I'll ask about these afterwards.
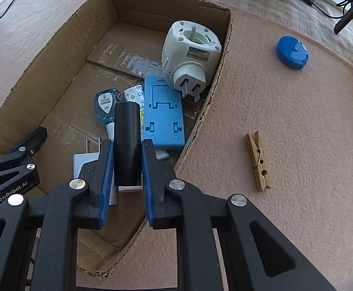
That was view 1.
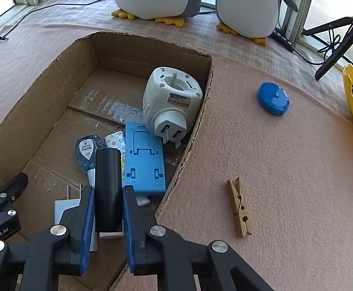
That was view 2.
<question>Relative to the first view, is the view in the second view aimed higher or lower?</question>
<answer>higher</answer>
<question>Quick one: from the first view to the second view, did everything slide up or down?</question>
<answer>down</answer>
